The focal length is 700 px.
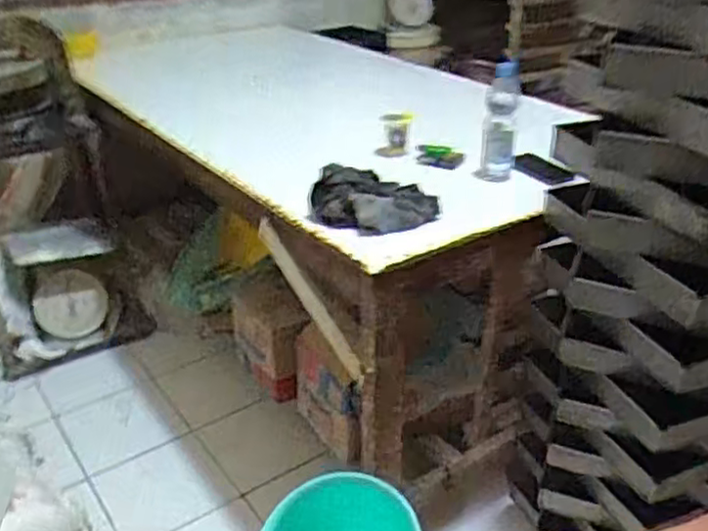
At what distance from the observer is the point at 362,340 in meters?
1.267

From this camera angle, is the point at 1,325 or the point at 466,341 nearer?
the point at 466,341

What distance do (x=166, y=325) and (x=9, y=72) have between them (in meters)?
0.879

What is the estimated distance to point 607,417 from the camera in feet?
3.864

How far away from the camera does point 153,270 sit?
2.308 metres

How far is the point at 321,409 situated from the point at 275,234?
471mm

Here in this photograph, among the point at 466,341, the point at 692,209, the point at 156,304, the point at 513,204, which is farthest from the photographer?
the point at 156,304

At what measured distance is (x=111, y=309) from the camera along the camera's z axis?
229.3 cm

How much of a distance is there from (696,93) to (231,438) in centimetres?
145.1

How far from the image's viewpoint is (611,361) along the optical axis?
1.182m

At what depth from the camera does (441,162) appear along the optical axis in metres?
1.439

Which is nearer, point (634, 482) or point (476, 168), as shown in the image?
point (634, 482)

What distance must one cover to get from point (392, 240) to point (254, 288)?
0.598m

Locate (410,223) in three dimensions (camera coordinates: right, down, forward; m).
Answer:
(0.100, -0.074, 1.246)

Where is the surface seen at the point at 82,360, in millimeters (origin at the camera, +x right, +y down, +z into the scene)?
(-858, 301, 2221)

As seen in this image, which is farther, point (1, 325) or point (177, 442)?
point (1, 325)

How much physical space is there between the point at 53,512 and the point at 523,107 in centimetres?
134.5

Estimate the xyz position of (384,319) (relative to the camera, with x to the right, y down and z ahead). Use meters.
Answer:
(0.058, 0.102, 1.317)

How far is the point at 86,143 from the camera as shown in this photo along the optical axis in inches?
84.86

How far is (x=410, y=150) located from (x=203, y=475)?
0.996 m

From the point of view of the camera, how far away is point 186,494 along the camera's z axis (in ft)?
5.688

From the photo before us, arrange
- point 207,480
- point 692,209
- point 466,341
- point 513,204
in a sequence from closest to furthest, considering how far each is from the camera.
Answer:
1. point 692,209
2. point 513,204
3. point 466,341
4. point 207,480

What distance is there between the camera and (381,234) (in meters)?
1.227
